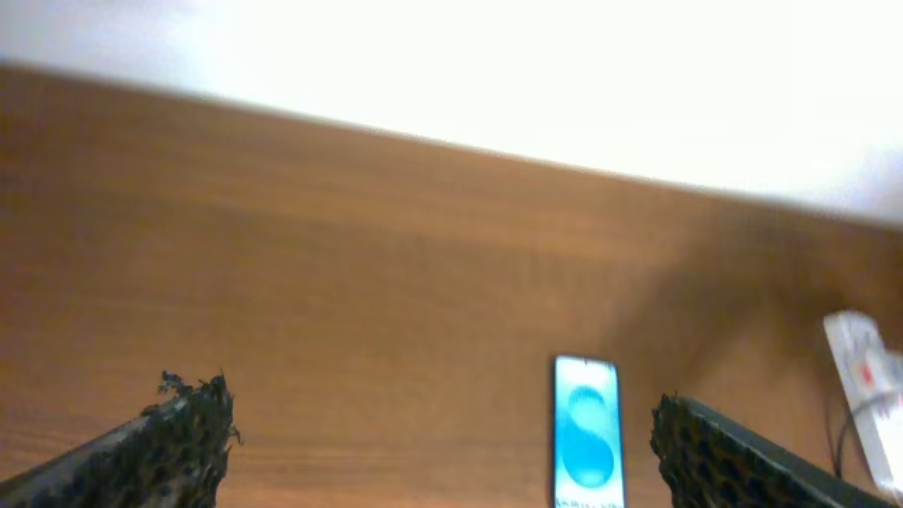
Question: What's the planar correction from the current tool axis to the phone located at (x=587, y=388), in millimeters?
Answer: right 145 mm and down 274 mm

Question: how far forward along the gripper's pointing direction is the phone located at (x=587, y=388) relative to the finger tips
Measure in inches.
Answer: 12.1 in

